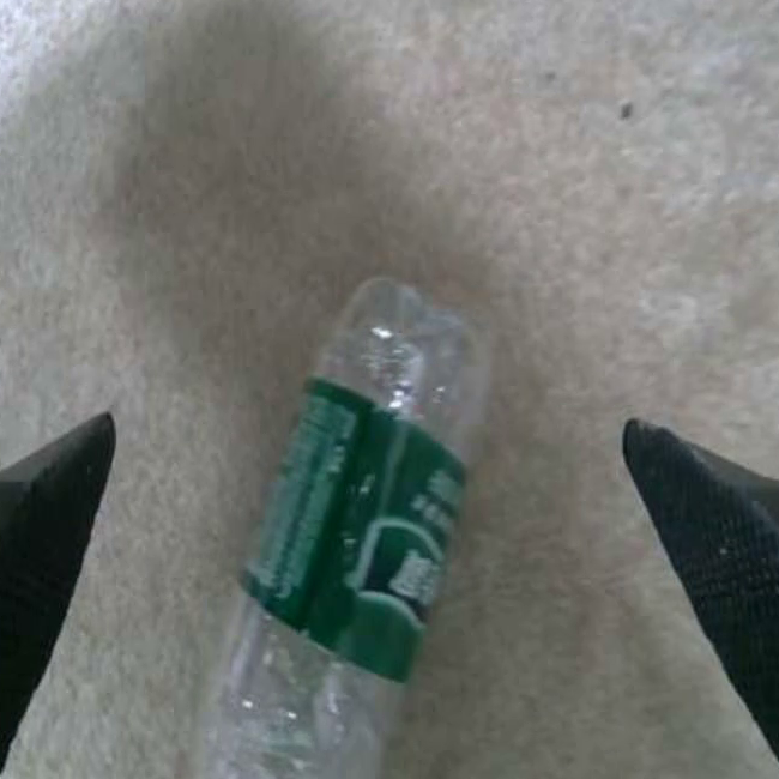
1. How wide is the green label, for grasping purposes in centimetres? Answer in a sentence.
Width-wise, the green label comes in at 5.1 cm.
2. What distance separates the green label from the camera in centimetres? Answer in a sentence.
From the lens, the green label is about 16.2 cm away.
